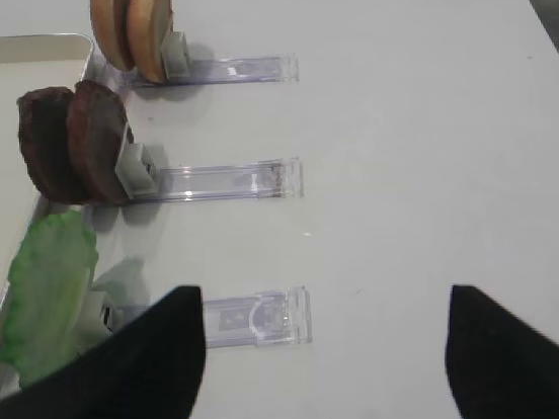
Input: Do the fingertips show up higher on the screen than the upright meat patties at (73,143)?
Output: no
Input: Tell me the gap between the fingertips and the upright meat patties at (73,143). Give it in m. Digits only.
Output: 0.274
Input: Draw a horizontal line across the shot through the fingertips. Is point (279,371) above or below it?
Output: below
